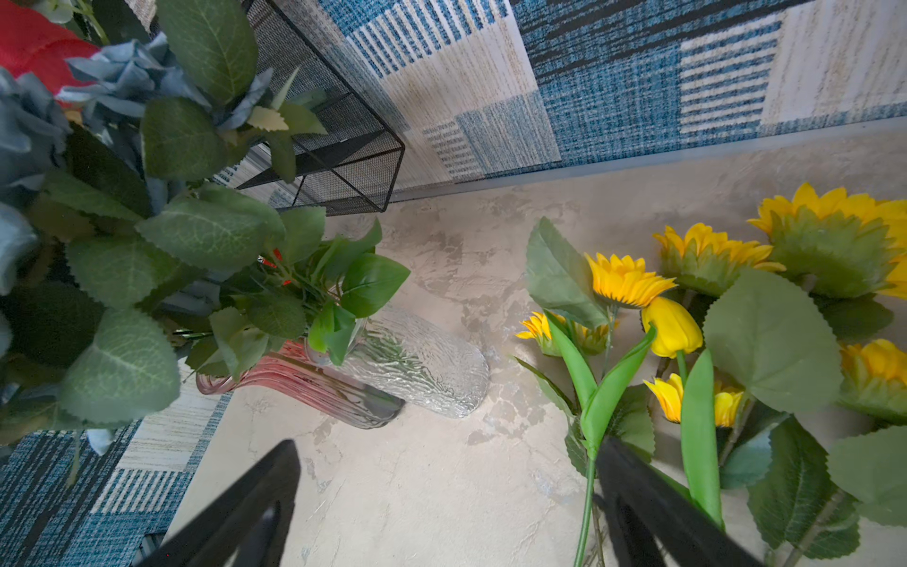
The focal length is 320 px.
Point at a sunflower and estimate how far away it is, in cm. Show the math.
Position in the image: (625, 284)
Endpoints: (628, 307), (632, 258)
Size in pixels = √((632 - 628)² + (307 - 258)²) = 49 px
Real size ≈ 3.9 cm
Depth = focal length × real size / size in pixels = 320 × 3.9 / 49 = 25.5 cm
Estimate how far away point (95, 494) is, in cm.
57.2
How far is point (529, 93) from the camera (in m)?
0.400
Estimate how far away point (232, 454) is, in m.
0.585
